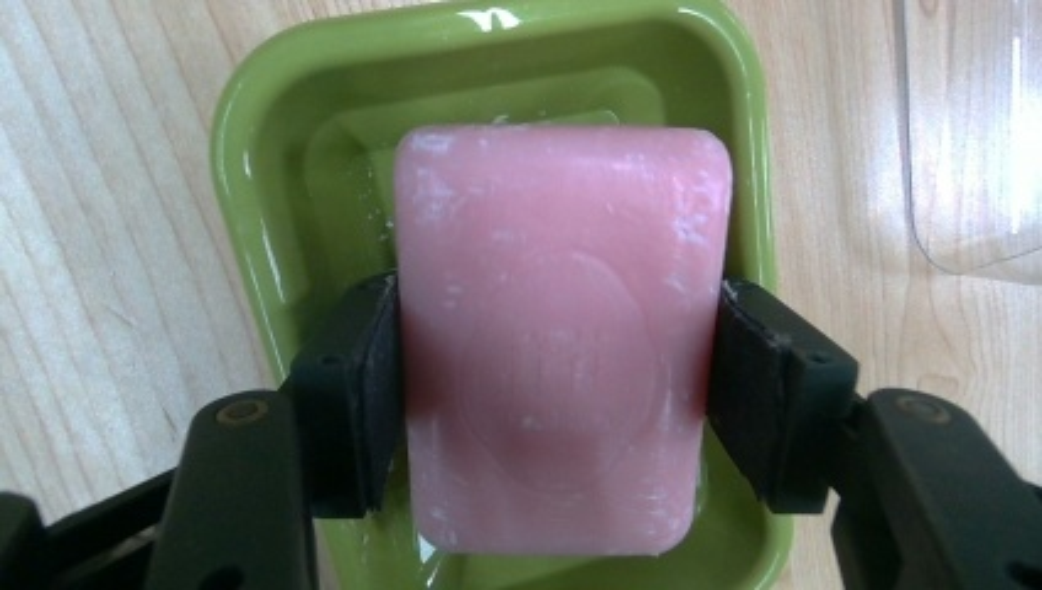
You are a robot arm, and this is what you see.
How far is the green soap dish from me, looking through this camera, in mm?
approx. 102mm
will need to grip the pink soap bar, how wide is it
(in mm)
approx. 44mm
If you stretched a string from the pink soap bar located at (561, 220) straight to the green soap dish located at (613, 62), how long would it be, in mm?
approx. 48mm
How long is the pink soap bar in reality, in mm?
approx. 64mm
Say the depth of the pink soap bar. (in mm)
approx. 70mm
